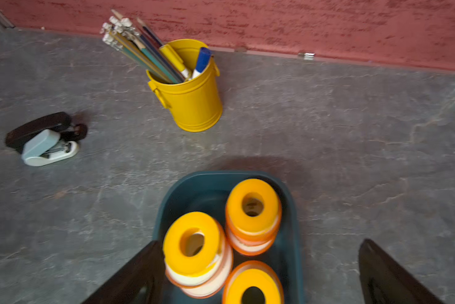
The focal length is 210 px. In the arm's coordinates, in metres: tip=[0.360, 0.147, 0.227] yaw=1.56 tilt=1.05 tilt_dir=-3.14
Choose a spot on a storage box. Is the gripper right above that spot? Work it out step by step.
Storage box: pixel (221, 174)
Spot straight below the gripper: (261, 272)
Offset right in the picture: about -0.052 m
Offset up in the picture: about 0.100 m
Picture right, in the arm's axes = (cos(yaw), sin(yaw)) = (cos(1.56), sin(1.56)) = (0.011, 1.000)
Picture up, in the arm's axes = (-sin(yaw), cos(yaw)) = (-1.000, 0.011)
Move = offset right * picture right + offset up * picture up = -0.052 * (0.011, 1.000) + 0.100 * (-1.000, 0.011) = (-0.101, -0.051) m
New position = tip + move = (0.360, 0.147) + (-0.101, -0.051) = (0.259, 0.096) m
Distance to move = sqrt((-0.101)^2 + (-0.051)^2) = 0.113 m
Lined up (within 0.02 m)? 0.113 >= 0.02, so no
